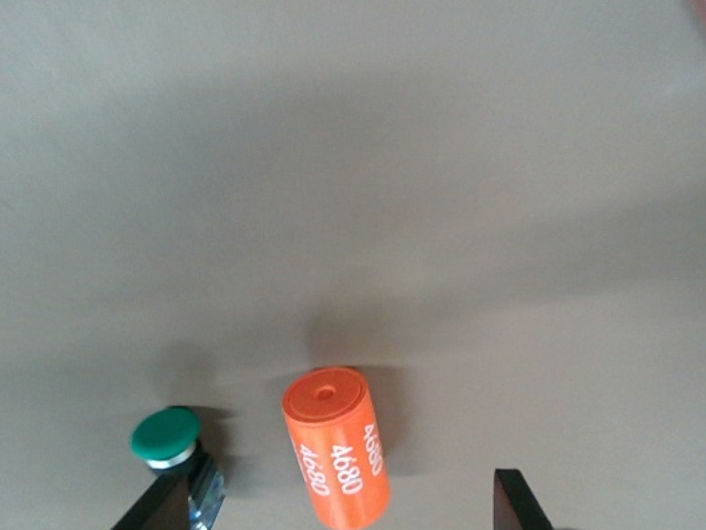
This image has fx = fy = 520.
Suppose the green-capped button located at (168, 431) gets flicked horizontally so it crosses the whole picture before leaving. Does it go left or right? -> right
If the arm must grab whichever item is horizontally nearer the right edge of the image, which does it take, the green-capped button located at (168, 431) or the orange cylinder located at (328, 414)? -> the orange cylinder
